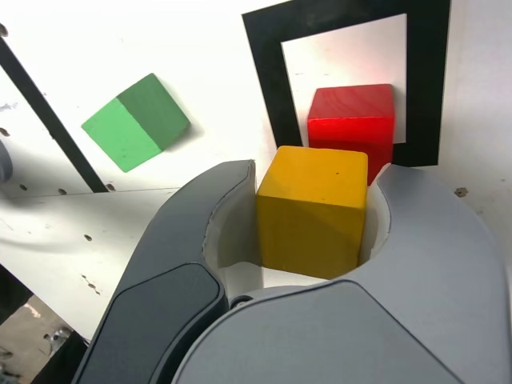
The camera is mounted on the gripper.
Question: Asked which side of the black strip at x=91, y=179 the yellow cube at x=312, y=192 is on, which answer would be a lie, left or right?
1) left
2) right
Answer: 1

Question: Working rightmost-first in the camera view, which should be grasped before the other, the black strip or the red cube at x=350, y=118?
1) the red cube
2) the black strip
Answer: 1

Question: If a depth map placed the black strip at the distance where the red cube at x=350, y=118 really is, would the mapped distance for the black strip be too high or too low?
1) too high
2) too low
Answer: 2

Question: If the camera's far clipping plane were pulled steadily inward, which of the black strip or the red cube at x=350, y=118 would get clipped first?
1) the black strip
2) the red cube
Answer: 1

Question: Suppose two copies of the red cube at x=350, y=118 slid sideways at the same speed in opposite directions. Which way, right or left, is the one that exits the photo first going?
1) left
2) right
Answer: 2

